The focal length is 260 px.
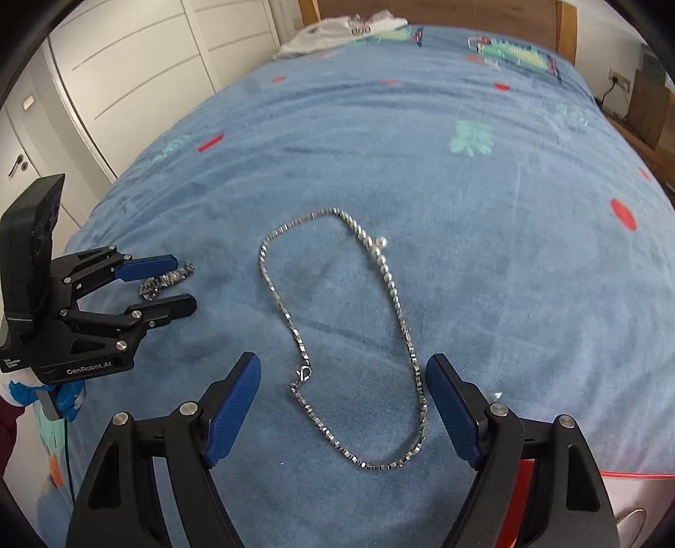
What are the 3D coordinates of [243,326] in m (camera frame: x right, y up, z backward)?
(-0.060, -0.023, -0.148)

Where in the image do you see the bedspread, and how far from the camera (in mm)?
(464, 177), 187 mm

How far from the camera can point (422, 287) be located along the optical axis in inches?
5.56

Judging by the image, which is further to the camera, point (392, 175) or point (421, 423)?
point (392, 175)

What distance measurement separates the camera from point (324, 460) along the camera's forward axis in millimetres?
103

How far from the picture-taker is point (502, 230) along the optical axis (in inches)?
6.08

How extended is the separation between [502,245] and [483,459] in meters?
0.138

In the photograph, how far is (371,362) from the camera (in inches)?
4.91

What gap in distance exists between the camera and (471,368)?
0.114 meters

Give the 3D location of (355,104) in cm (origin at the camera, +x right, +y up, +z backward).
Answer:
(1.6, 25.4, -29.6)

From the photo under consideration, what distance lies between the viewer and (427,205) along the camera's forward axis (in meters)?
0.174

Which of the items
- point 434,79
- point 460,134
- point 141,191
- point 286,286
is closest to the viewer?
point 286,286

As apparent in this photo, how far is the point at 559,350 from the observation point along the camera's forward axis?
10.7cm

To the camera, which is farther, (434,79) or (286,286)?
(434,79)

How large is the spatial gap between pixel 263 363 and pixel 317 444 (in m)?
0.053

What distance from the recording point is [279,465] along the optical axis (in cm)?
10.5

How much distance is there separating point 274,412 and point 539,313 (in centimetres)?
15.8

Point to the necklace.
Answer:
(290, 321)

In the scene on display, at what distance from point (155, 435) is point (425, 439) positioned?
0.109 meters
